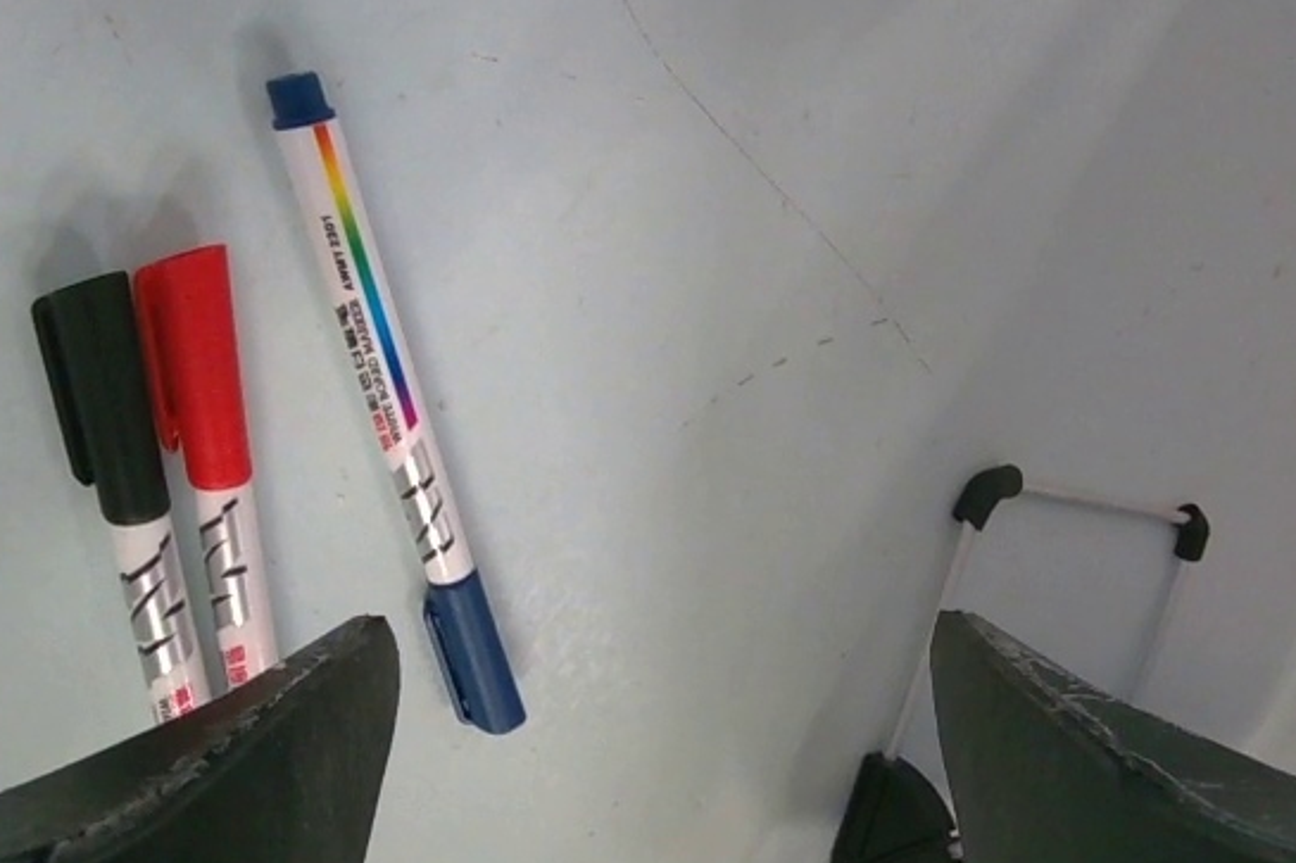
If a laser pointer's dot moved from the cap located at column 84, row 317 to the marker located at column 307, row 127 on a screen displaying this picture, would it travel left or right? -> Right
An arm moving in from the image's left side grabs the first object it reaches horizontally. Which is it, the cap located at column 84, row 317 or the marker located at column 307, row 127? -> The cap
